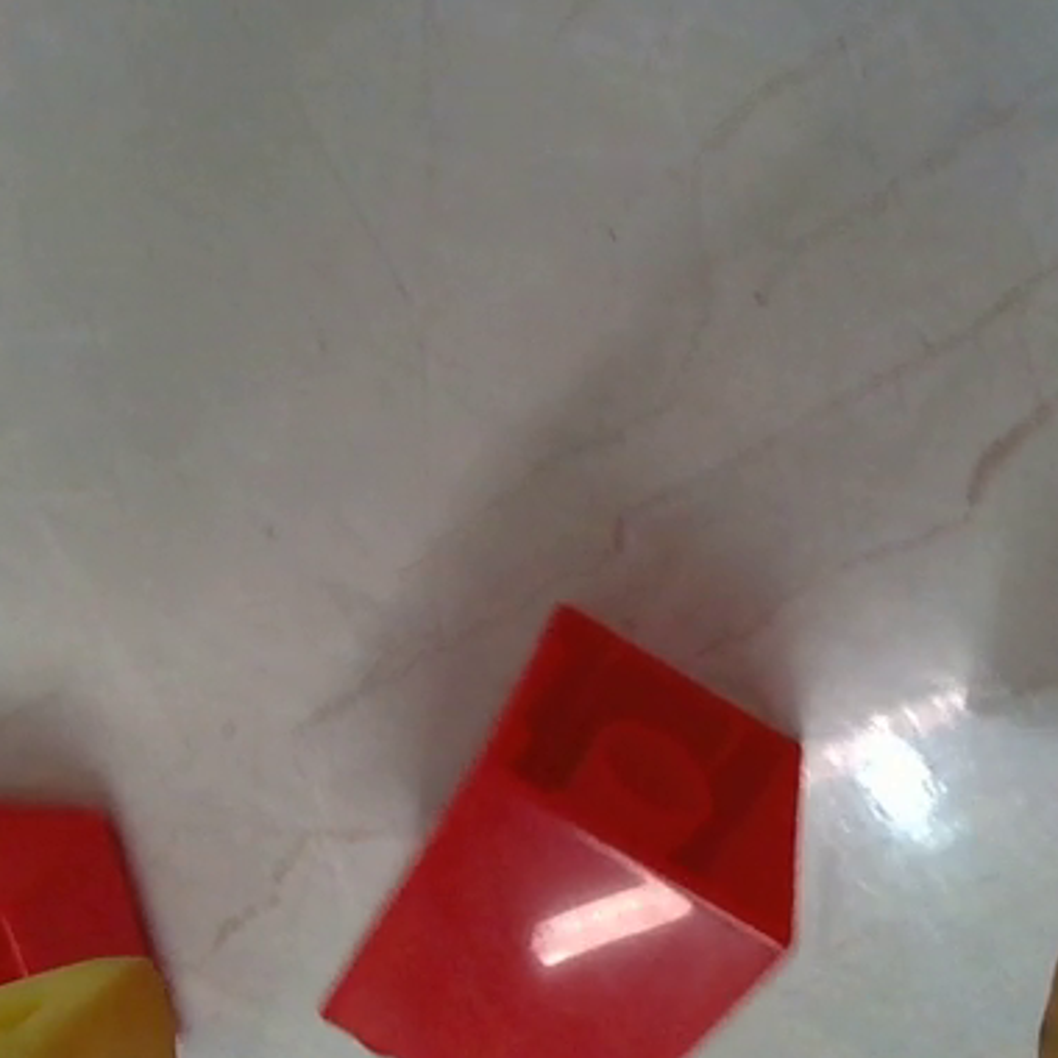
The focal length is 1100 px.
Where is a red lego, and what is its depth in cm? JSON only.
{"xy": [572, 922], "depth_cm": 9.8}
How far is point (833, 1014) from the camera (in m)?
0.136
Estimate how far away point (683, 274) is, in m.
0.101
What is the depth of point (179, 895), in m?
0.150
